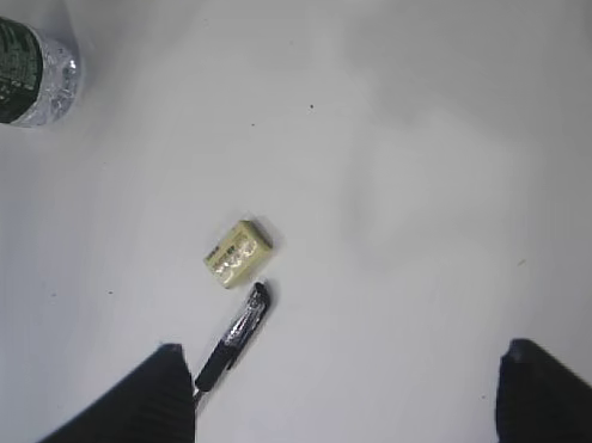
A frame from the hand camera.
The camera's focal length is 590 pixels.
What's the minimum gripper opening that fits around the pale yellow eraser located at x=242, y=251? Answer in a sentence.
A grasp on the pale yellow eraser located at x=242, y=251 requires a jaw opening of about 34 mm.
